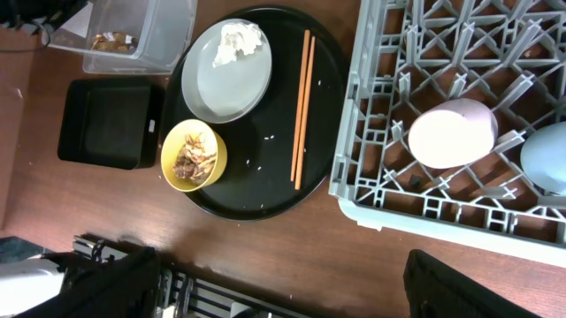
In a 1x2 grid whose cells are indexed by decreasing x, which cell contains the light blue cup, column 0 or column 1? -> column 0
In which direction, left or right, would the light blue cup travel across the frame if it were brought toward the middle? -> left
